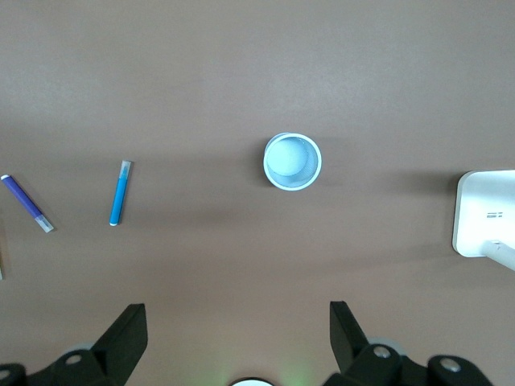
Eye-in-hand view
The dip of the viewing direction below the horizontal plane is 77°.
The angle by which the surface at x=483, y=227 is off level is 2°.
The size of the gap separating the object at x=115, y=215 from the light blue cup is 24.7 centimeters.
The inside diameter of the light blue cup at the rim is 8.2 centimeters.
